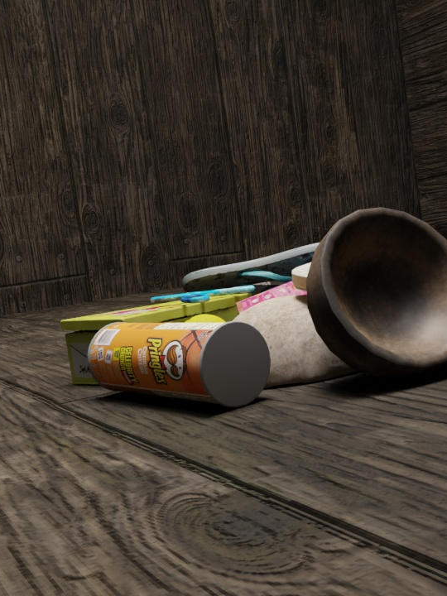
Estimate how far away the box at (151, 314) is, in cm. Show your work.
Opposite edges: (64, 336), (250, 294)
Real size across the line of sight ≈ 24.0 cm
Size in pixels = √((250 - 64)² + (336 - 294)²) = 191 px
Focal length ≈ 760 px
Distance from the camera = focal length × real size / size in pixels = 760 × 24.0 / 191 = 95.5 cm
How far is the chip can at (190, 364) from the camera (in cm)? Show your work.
Opposite edges: (90, 342), (270, 368)
Real size across the line of sight ≈ 17.8 cm
Size in pixels = √((270 - 90)² + (368 - 342)²) = 182 px
Distance from the camera = focal length × real size / size in pixels = 760 × 17.8 / 182 = 74.3 cm
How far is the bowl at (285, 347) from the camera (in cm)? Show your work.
Opposite edges: (271, 298), (313, 382)
Real size across the line of sight ≈ 9.9 cm
Size in pixels = √((313 - 271)² + (382 - 298)²) = 94 px
Distance from the camera = focal length × real size / size in pixels = 760 × 9.9 / 94 = 80.0 cm
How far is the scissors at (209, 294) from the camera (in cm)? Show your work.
Opposite edges: (150, 301), (255, 288)
Real size across the line of sight ≈ 13.4 cm
Size in pixels = √((255 - 150)² + (301 - 288)²) = 106 px
Distance from the camera = focal length × real size / size in pixels = 760 × 13.4 / 106 = 96.1 cm
